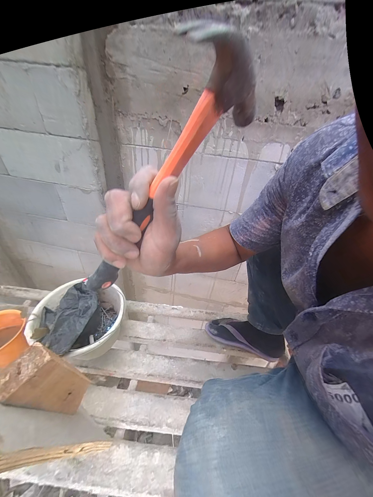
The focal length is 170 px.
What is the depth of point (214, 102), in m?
0.166
